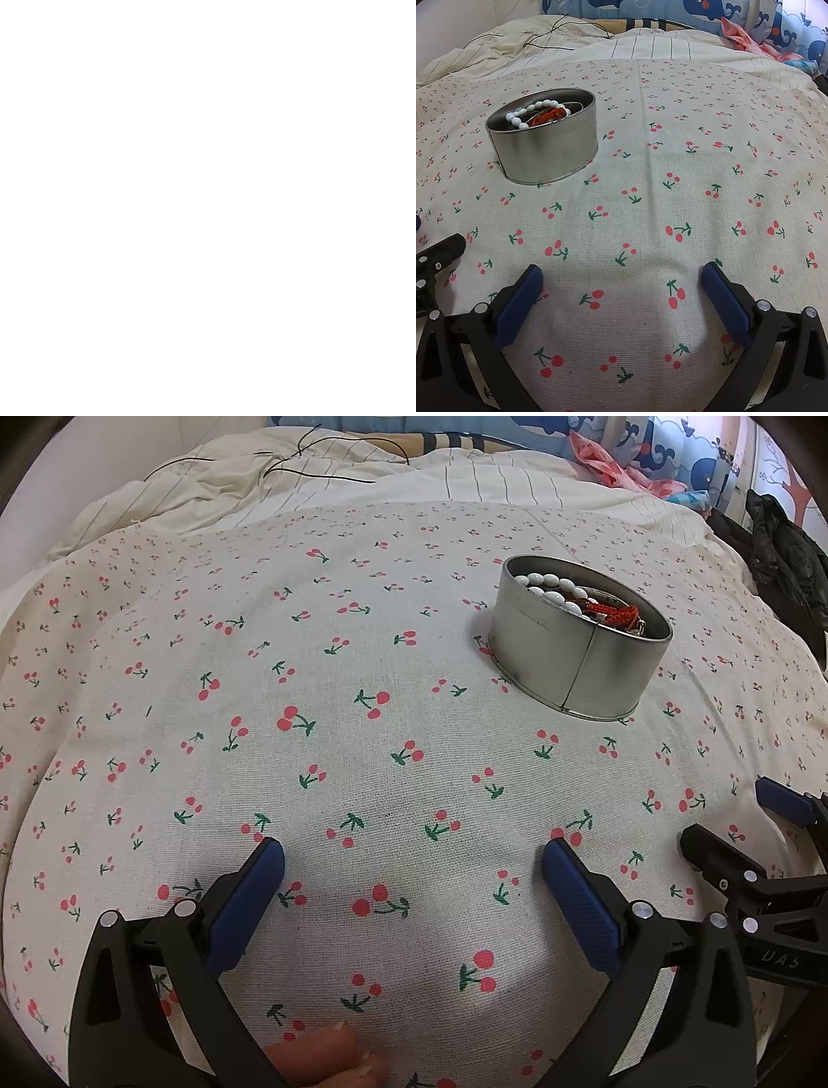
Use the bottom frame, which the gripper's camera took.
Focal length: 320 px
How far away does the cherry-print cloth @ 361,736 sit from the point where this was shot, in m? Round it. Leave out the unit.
0.12
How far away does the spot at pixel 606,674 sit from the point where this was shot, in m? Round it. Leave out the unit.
0.12
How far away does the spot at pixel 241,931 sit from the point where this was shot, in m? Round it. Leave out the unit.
0.07
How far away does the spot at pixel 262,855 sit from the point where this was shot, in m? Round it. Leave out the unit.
0.09
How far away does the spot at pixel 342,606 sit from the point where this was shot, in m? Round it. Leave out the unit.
0.17
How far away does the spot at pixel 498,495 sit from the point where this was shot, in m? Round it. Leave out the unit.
0.41
